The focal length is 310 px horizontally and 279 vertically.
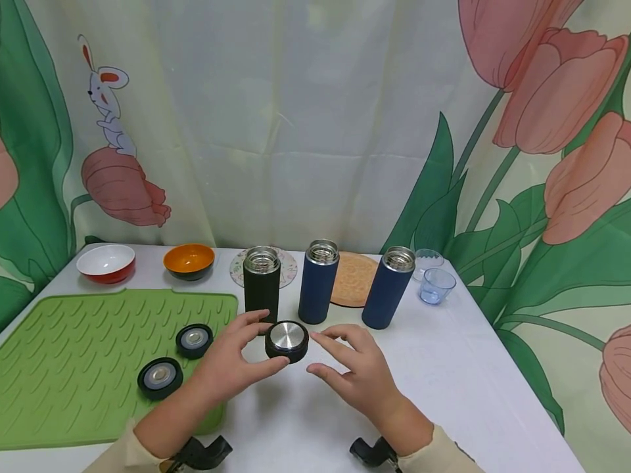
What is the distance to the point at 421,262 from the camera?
811 millimetres

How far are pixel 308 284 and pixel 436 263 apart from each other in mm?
379

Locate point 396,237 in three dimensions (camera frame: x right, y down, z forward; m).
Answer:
(0.231, 0.002, 0.873)

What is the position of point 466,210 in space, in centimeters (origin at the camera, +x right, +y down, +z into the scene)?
(42.4, -8.0, 86.3)

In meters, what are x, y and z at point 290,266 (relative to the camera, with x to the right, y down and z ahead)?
(-0.065, 0.088, 0.813)

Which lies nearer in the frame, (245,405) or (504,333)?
(245,405)

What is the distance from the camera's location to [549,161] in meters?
0.70

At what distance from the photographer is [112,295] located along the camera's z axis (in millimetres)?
674

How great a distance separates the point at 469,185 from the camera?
2.609ft

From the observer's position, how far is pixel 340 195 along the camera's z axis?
79.2cm

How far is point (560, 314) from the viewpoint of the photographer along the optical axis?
57.6cm

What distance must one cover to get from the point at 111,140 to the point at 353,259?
0.66m

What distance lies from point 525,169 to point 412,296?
444mm

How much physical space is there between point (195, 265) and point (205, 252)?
4.3 centimetres

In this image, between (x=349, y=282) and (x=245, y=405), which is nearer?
(x=245, y=405)

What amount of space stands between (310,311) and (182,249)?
1.122 ft

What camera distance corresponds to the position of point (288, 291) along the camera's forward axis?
772 millimetres

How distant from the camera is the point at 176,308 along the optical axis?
0.66 meters

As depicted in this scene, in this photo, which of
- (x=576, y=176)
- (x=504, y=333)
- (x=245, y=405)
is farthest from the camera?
(x=504, y=333)

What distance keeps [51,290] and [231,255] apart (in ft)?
1.28

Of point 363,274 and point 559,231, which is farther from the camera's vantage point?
point 363,274

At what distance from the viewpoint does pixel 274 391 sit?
0.54 meters

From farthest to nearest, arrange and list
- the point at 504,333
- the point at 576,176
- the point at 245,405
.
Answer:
the point at 504,333 → the point at 576,176 → the point at 245,405
